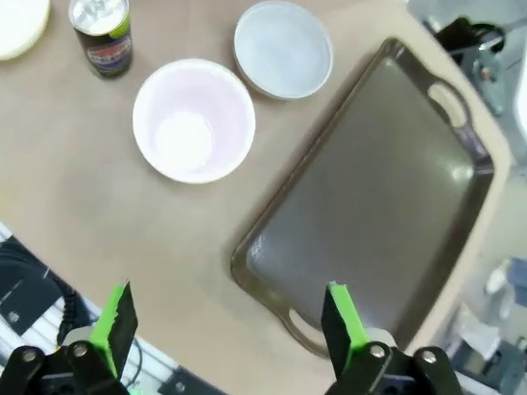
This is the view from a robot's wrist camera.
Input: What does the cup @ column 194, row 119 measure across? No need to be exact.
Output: 124mm
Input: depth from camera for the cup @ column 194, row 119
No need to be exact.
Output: 380mm
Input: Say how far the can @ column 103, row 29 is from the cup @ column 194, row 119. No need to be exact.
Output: 154mm
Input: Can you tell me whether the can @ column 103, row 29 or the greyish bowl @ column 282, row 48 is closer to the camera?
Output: the can
